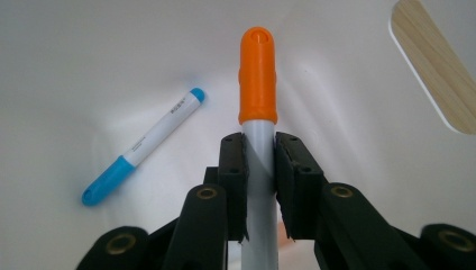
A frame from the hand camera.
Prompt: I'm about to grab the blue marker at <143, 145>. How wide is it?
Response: 15 millimetres.

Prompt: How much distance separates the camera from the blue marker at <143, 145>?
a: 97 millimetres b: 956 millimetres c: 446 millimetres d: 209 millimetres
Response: d

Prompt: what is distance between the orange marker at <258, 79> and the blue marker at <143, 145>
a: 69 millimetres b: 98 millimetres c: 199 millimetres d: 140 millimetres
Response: d

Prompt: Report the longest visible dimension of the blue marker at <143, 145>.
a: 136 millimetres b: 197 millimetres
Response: a

